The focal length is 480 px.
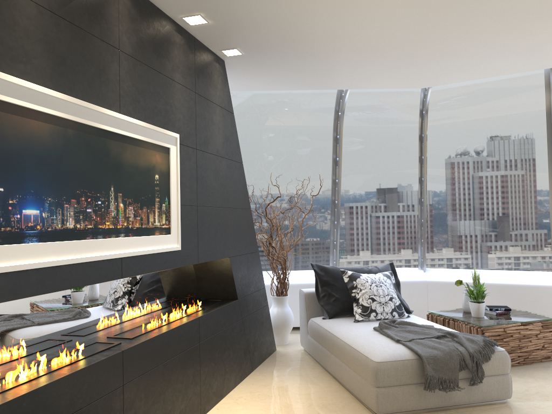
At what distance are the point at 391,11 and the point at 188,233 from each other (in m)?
2.12

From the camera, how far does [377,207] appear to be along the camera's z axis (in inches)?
265

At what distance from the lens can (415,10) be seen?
3.30 meters

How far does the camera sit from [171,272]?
397 cm

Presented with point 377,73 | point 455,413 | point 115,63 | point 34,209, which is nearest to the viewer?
point 34,209

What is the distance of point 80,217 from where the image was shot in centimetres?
237

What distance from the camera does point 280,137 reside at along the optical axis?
6.42 meters

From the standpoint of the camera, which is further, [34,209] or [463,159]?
[463,159]

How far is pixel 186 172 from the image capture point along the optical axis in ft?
11.4

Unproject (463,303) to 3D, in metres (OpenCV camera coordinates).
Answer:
(2.07, 1.07, 5.28)

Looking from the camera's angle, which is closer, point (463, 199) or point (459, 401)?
point (459, 401)

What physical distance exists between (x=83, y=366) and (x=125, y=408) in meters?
0.46

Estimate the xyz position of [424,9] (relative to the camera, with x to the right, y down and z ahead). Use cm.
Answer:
(102, -136, 329)

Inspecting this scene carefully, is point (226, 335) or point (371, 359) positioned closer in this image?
point (371, 359)

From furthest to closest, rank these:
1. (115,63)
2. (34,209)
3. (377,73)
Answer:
1. (377,73)
2. (115,63)
3. (34,209)

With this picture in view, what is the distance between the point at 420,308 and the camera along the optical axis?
6444 millimetres

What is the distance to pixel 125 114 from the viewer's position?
2.78 metres

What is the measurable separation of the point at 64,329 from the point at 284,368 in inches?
99.9

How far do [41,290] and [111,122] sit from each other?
3.23 feet

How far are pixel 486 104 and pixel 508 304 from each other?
2.51 meters

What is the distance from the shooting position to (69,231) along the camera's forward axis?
7.52 feet

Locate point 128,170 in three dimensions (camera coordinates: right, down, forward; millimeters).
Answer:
(-856, -211, 2775)

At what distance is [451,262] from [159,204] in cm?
497
